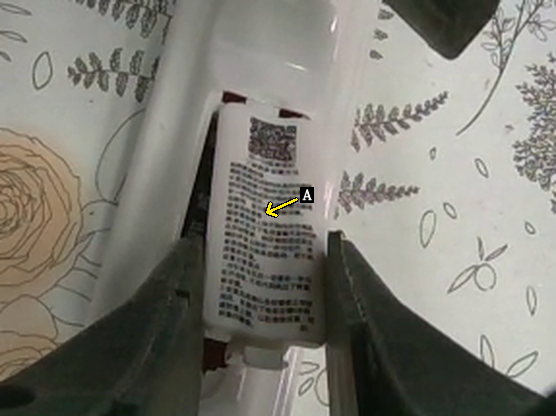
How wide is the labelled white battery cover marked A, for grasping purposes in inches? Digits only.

0.9

